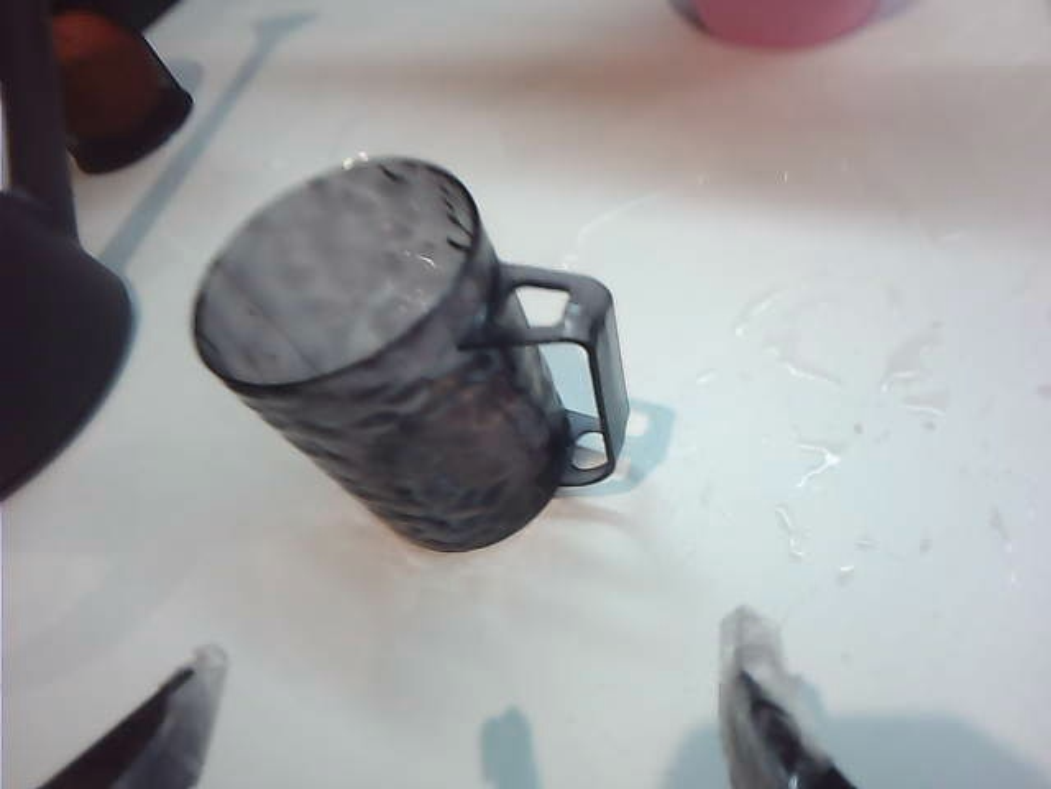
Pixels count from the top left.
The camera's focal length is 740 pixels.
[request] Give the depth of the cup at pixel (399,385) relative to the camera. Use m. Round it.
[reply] 0.17 meters
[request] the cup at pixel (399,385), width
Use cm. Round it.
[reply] 7 centimeters
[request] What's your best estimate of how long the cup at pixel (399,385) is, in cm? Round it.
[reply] 12 centimeters
